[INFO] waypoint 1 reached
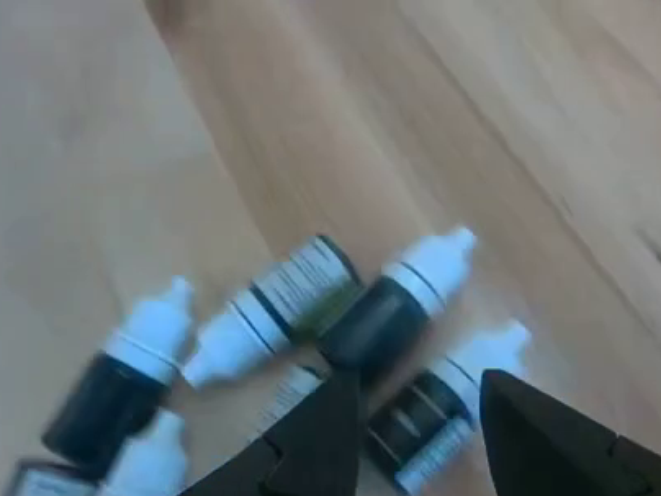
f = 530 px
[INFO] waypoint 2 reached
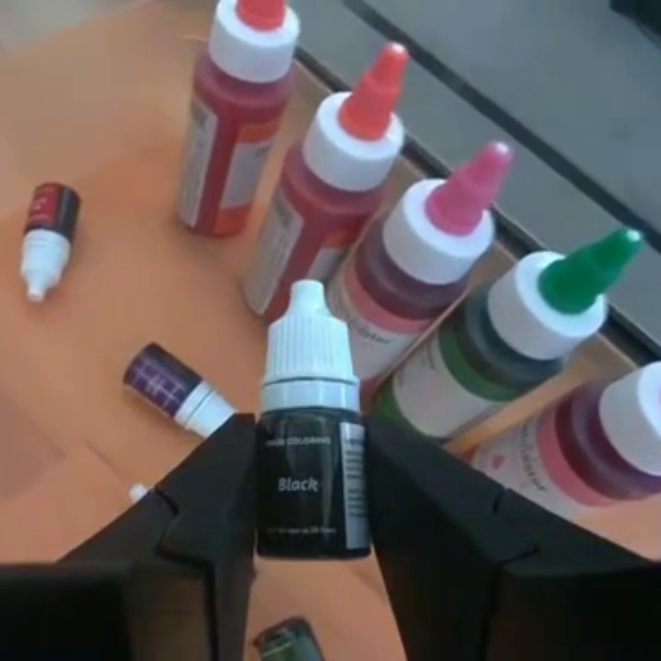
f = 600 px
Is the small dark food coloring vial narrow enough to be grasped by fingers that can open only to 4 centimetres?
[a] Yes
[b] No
a
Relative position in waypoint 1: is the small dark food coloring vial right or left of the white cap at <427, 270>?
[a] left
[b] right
a
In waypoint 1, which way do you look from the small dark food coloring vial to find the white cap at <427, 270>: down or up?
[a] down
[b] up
b
